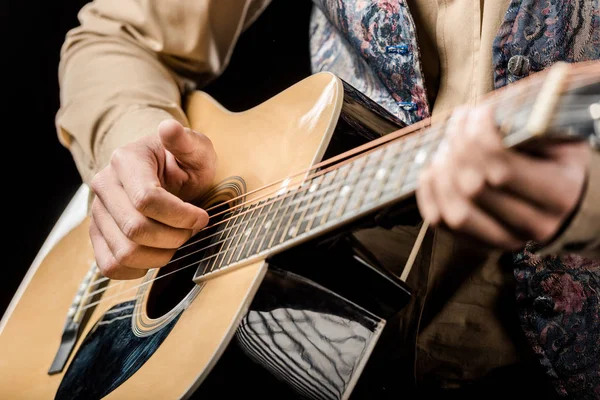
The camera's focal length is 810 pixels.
Operator: Not the pixel distance, the real one: how far is the guitar bridge at (78,316) from the guitar soundhole at (183,268)? (Unit: centimetres) Round it.
Robot: ~14 centimetres
Operator: Compute the norm of the vector from the point at (476,270) to the point at (411,150). (Unit: centimetres) Round it.
Robot: ~23 centimetres
Operator: I'd like the distance from the camera to the guitar soundhole at (183,268). (Unit: centimetres) Round it.
Robot: ~73 centimetres
Operator: For this image, determine the depth of the point at (469,281). (Unit: centimetres) Round it.
Robot: ~75 centimetres
Operator: how far away is the guitar bridge at (78,316) from the camera in this shot
(Unit: centimetres) Round it.
Robot: ~80 centimetres
Operator: quick check: the point at (411,150) or the point at (482,275) closer to cam?
Robot: the point at (411,150)
Operator: For this image, determine the depth of the point at (476,270). (Unit: centimetres) Round it.
Robot: ~75 centimetres
